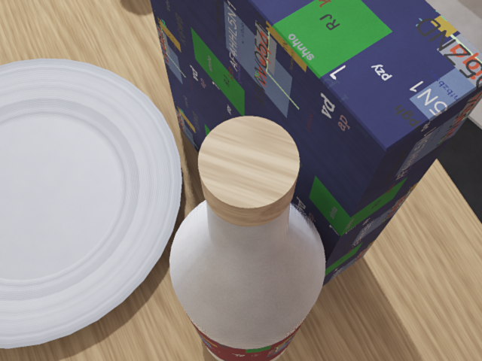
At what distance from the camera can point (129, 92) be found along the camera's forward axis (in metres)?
0.503

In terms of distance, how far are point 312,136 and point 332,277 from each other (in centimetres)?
21.7

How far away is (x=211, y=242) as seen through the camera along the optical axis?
218mm

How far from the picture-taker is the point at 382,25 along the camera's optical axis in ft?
0.719

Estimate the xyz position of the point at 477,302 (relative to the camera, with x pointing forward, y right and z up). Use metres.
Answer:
(0.444, 0.190, -0.099)

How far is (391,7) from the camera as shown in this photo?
0.731ft

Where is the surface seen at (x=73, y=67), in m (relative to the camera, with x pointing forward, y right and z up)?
(0.514, -0.156, 0.106)

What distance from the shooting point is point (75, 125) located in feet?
1.658

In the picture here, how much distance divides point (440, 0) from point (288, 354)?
1119mm

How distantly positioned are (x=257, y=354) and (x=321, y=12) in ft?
0.637

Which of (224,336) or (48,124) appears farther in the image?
(48,124)

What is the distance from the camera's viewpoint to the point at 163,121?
0.489m

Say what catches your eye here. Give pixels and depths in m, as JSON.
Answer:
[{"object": "bottle", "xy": [247, 244], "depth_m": 0.191}]

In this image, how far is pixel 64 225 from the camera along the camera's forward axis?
46.8 centimetres

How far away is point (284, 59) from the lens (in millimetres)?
228

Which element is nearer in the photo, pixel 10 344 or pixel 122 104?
pixel 10 344

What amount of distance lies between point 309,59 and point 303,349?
0.927ft

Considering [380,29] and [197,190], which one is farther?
[197,190]
